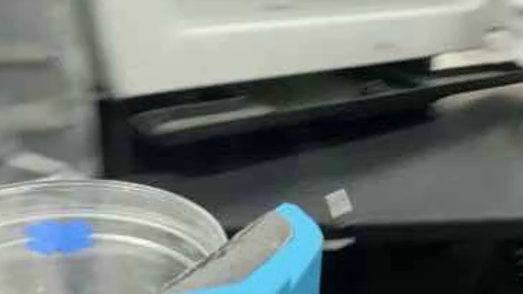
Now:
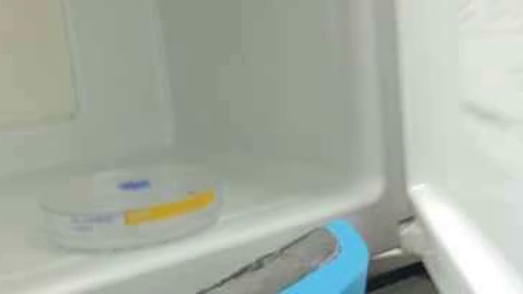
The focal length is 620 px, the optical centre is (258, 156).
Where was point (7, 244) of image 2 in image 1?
[228, 9]
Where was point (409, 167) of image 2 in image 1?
out of view
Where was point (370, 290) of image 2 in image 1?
[469, 70]
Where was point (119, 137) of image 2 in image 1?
out of view
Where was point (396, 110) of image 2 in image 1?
out of view
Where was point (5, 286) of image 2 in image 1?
[257, 18]
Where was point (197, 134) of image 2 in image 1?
out of view
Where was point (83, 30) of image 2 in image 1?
out of view
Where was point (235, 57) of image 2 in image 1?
out of view
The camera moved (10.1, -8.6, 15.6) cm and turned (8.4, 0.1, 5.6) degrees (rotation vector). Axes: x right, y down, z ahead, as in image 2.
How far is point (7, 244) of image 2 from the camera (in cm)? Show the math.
Match in image 1: (228, 9)
Lens distortion: small
Corrected for the turn = (228, 9) rotated by (-8.4, -0.1, -5.6) degrees = (218, 106)
Shift in x = 218 - 7 = 211 px
Pixels from centre = 218 - 258 = -40 px
Depth = (focal length · move right - pixels from centre · move ahead) / shift = (620 · 10.1 - (-40) · 15.6) / 211 = (6262 - (-624)) / 211 = 6886 / 211 = 32.6 cm
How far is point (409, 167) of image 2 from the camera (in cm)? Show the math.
Match in image 1: out of view, so can't triangulate
Depth by eye ≈ 33.8 cm
